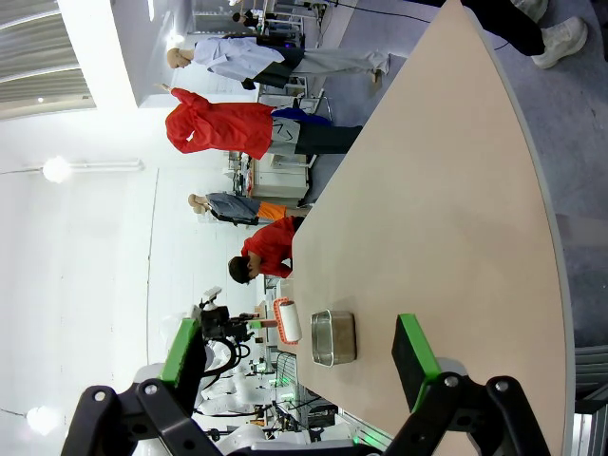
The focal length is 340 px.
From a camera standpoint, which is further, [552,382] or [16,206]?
[16,206]

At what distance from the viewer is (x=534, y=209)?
275 mm

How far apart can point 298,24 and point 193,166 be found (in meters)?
2.801

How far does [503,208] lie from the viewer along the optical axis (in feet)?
1.042

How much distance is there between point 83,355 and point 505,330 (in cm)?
502.3

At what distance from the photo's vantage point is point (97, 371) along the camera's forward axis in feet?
12.522

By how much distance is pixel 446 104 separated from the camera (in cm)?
41.5

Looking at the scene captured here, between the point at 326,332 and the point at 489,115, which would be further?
the point at 326,332

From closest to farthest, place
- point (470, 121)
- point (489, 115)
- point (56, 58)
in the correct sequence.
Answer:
point (489, 115) < point (470, 121) < point (56, 58)

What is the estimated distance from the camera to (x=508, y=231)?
0.311 metres

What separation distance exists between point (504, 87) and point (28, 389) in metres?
5.561

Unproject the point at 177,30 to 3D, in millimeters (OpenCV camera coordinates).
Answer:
(-1993, -3185, 4459)

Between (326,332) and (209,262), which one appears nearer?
(326,332)

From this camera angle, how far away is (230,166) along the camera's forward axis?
219.27 inches

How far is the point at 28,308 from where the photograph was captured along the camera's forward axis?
12.083 feet

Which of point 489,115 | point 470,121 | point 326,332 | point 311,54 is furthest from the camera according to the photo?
point 311,54

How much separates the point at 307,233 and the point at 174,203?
4.391 meters

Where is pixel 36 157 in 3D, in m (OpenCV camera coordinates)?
(-4.280, -1.240, 4.202)

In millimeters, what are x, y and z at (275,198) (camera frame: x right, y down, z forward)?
(-445, -550, 5104)

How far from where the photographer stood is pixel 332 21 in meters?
3.760

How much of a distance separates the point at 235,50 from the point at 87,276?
3.802 meters

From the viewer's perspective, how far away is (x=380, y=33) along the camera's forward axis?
8.076ft

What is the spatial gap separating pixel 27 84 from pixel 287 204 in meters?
4.468
